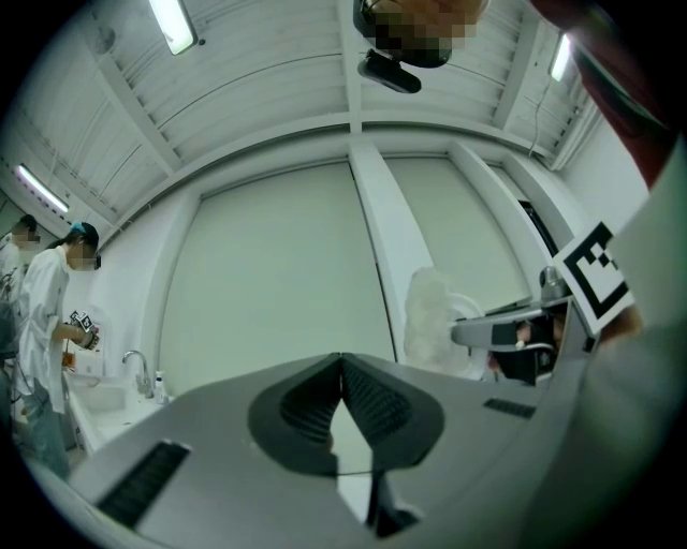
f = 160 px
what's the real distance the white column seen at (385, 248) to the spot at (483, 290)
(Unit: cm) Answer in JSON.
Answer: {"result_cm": 63}
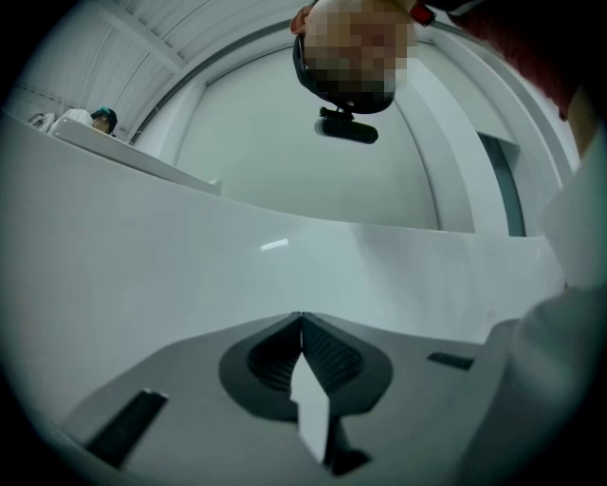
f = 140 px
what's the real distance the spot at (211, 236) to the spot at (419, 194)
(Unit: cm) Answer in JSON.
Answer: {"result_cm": 70}
